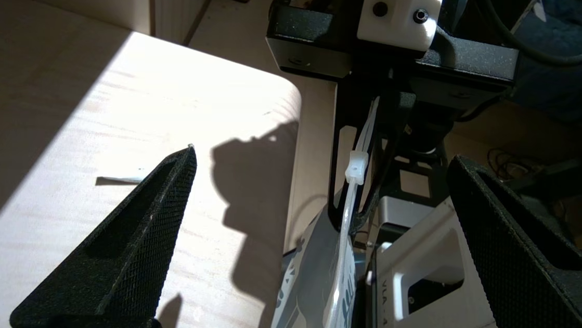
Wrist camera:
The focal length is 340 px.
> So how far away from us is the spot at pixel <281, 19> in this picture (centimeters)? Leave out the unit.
15.4
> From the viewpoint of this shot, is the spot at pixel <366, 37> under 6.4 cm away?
no
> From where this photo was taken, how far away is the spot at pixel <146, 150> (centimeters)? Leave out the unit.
30.5
